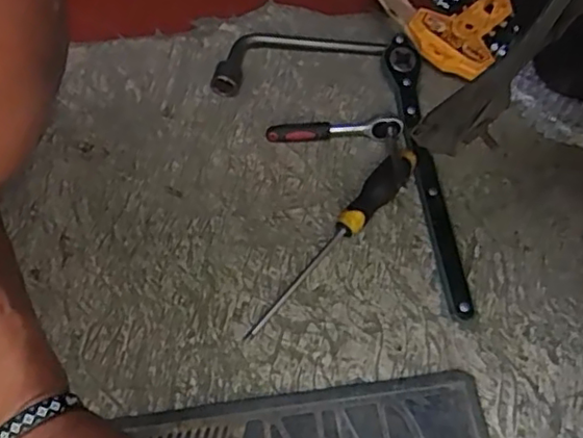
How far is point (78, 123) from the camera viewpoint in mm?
692

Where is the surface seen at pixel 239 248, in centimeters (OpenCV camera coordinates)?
(-5.0, 2.8, 62.8)

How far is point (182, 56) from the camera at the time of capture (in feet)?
2.451

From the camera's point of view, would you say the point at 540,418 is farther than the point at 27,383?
Yes

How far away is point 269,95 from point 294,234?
0.585 feet

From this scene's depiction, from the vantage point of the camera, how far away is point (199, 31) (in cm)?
77.1

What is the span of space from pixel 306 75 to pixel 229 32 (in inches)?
4.39

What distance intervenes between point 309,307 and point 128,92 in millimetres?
317

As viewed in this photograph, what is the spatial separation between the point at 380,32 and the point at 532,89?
188 millimetres

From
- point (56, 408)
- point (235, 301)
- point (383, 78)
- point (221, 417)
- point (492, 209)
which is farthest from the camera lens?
point (383, 78)

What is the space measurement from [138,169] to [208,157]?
2.83 inches

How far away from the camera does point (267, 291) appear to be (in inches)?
23.89

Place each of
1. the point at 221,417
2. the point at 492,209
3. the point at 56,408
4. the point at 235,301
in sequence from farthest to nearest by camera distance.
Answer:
the point at 492,209
the point at 235,301
the point at 221,417
the point at 56,408

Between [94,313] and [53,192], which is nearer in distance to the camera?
[94,313]

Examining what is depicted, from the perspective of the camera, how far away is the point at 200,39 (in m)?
0.764

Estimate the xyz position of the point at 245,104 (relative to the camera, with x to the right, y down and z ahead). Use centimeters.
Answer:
(-5.1, -12.6, 71.7)

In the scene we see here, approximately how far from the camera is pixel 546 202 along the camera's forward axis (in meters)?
0.675

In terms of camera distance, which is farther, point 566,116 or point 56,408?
point 566,116

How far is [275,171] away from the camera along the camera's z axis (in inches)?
26.71

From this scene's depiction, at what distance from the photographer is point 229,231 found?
639 millimetres

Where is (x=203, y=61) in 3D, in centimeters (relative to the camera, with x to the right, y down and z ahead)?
(-10.0, -18.0, 74.6)

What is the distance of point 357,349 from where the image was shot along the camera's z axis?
58.2cm

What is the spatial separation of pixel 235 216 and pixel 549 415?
0.341 m
